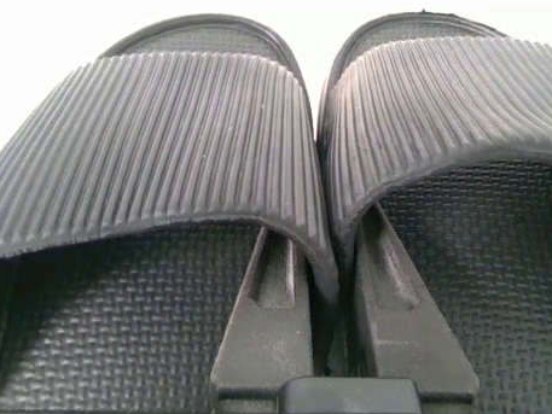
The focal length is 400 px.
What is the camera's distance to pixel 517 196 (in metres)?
0.114

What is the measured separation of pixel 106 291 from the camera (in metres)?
0.101

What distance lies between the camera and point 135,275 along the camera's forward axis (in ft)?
0.342

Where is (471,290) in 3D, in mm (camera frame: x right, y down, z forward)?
(53, 23, 105)

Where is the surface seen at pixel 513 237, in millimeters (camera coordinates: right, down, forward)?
(70, 9, 112)

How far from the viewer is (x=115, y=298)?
0.100 metres

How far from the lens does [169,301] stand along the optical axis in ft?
0.334

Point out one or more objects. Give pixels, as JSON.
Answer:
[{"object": "black slippers", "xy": [187, 138]}]

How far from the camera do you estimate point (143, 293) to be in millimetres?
102

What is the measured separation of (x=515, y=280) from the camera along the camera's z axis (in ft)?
0.350

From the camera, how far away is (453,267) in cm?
10.7
